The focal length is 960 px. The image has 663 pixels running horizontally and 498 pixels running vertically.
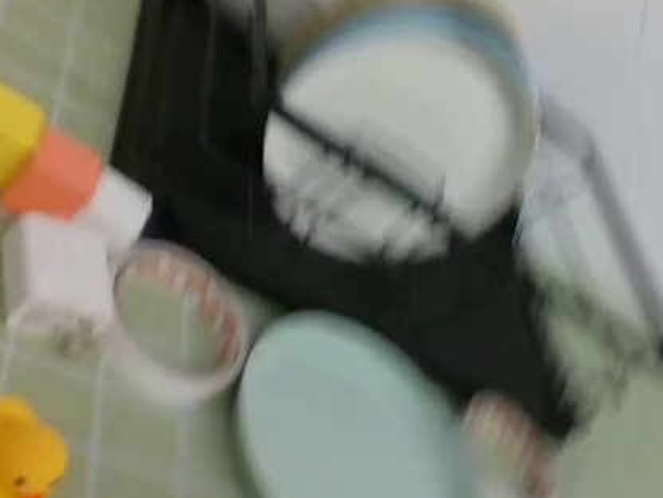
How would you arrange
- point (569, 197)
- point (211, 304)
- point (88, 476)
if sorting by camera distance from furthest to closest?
point (569, 197) → point (211, 304) → point (88, 476)

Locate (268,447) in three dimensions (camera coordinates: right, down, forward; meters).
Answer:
(-0.035, 0.110, 0.535)

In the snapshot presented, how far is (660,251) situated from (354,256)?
422 mm

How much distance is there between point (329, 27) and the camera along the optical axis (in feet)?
2.11

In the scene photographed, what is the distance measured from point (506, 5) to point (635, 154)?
0.665 feet

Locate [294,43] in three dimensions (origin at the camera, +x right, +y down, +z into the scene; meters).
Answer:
(-0.025, -0.138, 0.650)

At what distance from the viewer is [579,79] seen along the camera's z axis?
0.81 m

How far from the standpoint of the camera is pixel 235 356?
0.55 metres

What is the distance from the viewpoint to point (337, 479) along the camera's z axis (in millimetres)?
558

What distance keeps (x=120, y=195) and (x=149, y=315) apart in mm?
69

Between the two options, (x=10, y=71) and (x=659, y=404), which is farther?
(x=659, y=404)

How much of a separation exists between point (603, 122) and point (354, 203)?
31.2 centimetres

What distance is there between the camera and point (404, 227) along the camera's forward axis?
2.180 feet

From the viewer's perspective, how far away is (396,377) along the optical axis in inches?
25.58

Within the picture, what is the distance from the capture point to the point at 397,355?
65.5 cm

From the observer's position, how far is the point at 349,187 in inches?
25.07

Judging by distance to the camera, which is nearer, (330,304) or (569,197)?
(330,304)

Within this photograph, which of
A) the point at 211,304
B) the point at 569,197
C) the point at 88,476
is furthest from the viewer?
the point at 569,197

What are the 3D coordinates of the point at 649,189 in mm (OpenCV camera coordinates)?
(299, -56, 894)

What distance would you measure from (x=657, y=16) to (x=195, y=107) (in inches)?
15.11

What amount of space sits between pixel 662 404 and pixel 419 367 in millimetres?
431

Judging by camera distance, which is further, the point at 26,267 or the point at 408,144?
the point at 408,144

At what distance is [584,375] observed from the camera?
0.93 m
